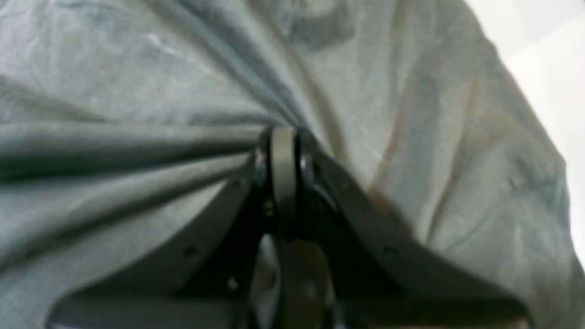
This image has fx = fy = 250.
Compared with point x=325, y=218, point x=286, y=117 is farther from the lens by 0.04 m.
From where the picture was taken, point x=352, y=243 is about 0.07 m away.
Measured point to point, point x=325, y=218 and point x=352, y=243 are 0.02 m apart.
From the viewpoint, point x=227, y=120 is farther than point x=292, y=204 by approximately 0.03 m.
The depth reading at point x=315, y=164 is 0.09 m.
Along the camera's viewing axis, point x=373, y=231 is 0.06 m out.
